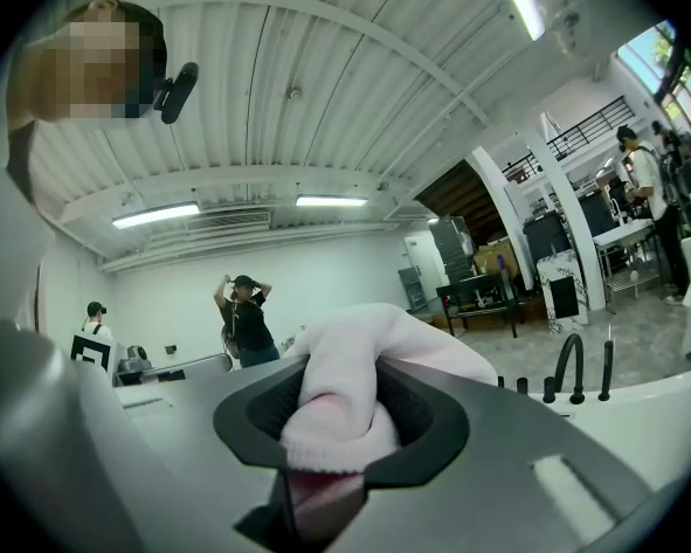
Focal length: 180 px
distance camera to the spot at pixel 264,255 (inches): 121.2
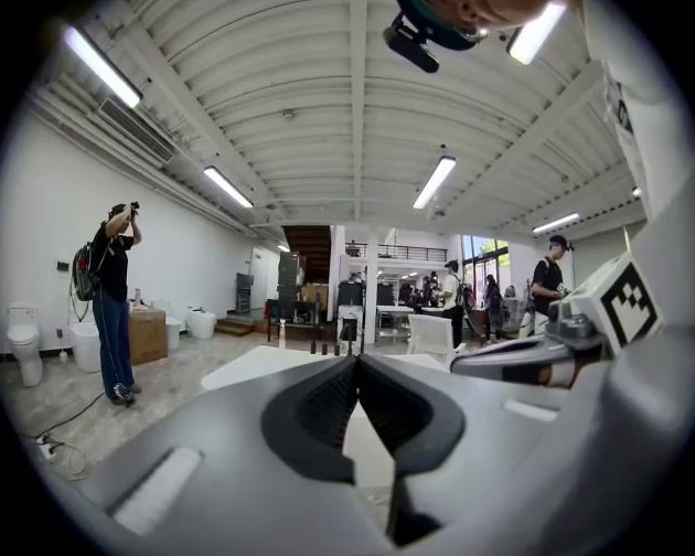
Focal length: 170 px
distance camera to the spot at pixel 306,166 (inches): 83.4
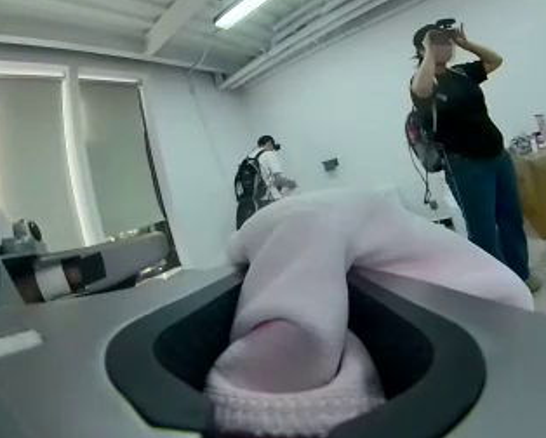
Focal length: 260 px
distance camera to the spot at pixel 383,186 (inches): 108.8
